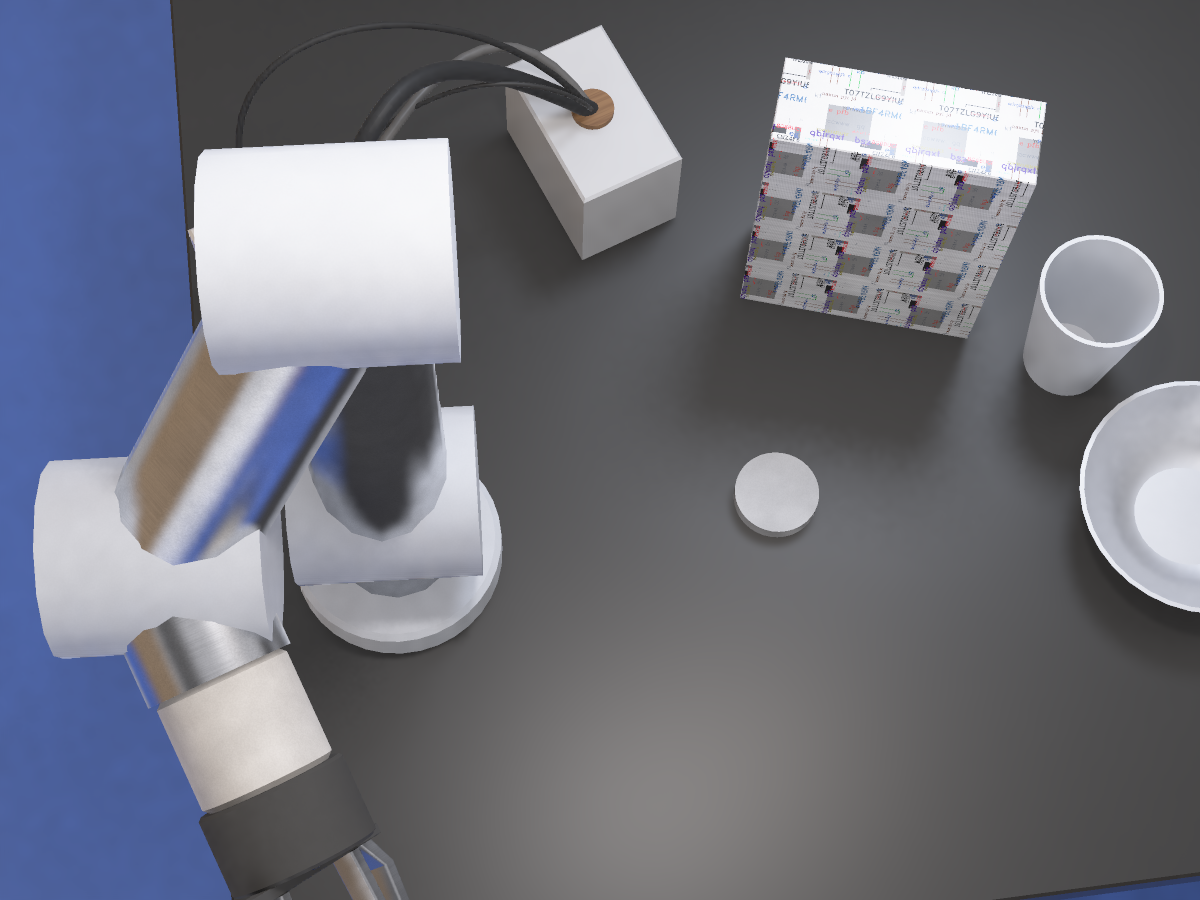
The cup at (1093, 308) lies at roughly 1.41m from the camera.
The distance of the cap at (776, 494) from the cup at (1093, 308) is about 0.25m.
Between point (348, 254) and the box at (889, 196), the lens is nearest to point (348, 254).
